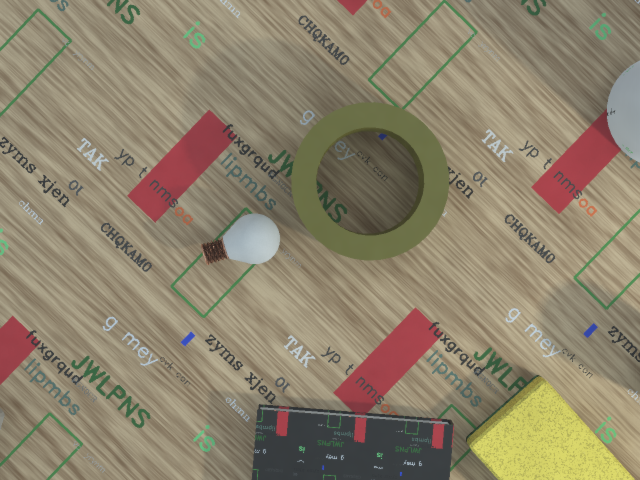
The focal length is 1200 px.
**Question:** What depth does the camera see the bulb at (x=245, y=241) at? Reply in plain English.
**Answer:** Approximately 857 mm.

**Question:** What depth does the camera see the spot at pixel (x=230, y=57) at? Reply in plain English.
**Answer:** Approximately 889 mm.

**Question:** What depth does the camera see the spot at pixel (x=433, y=146) at? Reply in plain English.
**Answer:** Approximately 843 mm.

